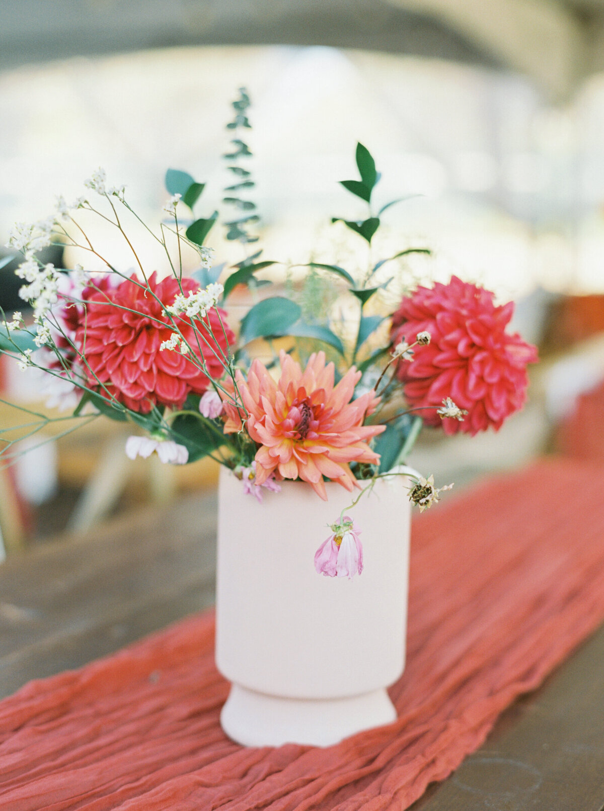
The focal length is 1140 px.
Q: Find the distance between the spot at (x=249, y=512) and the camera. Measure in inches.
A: 26.9
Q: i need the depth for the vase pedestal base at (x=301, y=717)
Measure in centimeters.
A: 70.4
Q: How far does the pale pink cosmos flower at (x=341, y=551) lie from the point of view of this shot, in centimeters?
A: 59.9
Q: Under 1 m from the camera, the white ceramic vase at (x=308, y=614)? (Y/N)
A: Y
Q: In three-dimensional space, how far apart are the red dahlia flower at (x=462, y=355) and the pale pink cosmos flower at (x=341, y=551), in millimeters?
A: 145
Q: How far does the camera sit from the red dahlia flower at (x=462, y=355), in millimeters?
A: 664
